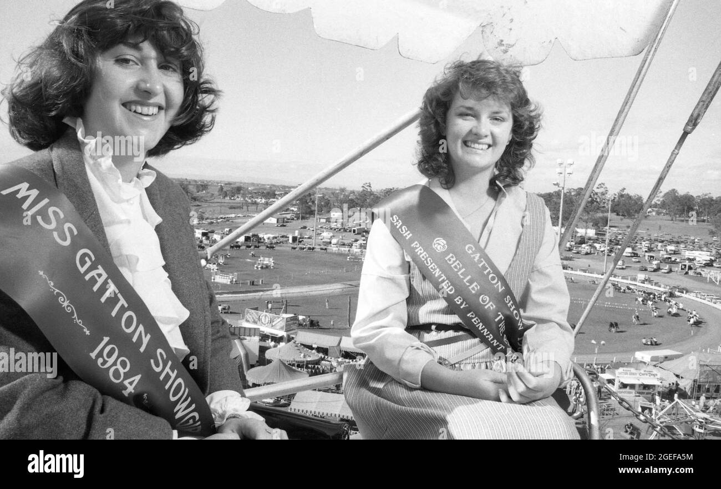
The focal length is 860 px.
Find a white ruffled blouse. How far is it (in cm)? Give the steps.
Location: (145, 255)
Edge pixels: (71, 117), (225, 419)
Apparent size = sqrt((225 - 71)**2 + (419 - 117)**2) = 339 px
Real size ~ 63.2 cm
Depth = focal length * real size / apparent size = 860 * 63.2 / 339 = 160.3 cm
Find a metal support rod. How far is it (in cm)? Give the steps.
Location: (318, 178)
Edge pixels: (207, 253), (419, 112)
Apparent size = sqrt((419 - 207)**2 + (253 - 112)**2) = 255 px
Real size ~ 68.0 cm
Depth = focal length * real size / apparent size = 860 * 68.0 / 255 = 229.3 cm
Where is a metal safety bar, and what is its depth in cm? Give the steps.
Location: (339, 378)
Edge pixels: (247, 389), (596, 401)
Apparent size = sqrt((596 - 247)**2 + (401 - 389)**2) = 349 px
Real size ~ 77.7 cm
Depth = focal length * real size / apparent size = 860 * 77.7 / 349 = 191.5 cm
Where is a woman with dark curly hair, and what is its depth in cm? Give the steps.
Location: (452, 305)
Edge pixels: (452, 435), (481, 62)
Apparent size = sqrt((481 - 452)**2 + (435 - 62)**2) = 374 px
Real size ~ 79.3 cm
Depth = focal length * real size / apparent size = 860 * 79.3 / 374 = 182.3 cm
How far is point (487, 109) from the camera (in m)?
1.83
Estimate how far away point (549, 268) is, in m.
1.83
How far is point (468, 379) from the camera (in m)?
1.71
